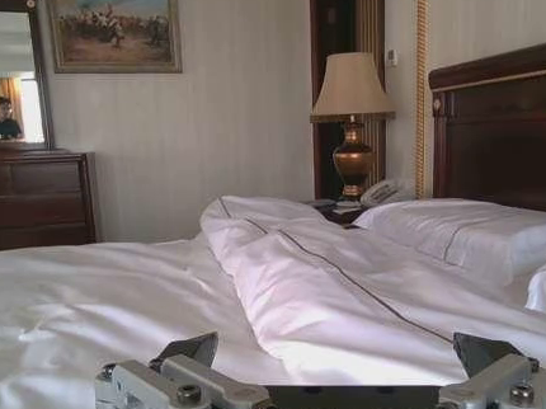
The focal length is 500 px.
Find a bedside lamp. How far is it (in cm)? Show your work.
Position in the image: (351, 94)
Endpoints: (336, 168), (369, 53)
Size in pixels = √((369 - 336)² + (168 - 53)²) = 120 px
Real size ≈ 57.4 cm
Distance from the camera = focal length · real size / size in pixels = 500 · 57.4 / 120 = 239.2 cm
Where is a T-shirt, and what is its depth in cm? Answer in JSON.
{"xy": [6, 128], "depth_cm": 307.1}
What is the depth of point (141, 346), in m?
0.766
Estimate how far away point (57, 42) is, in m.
3.094
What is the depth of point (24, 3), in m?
2.965
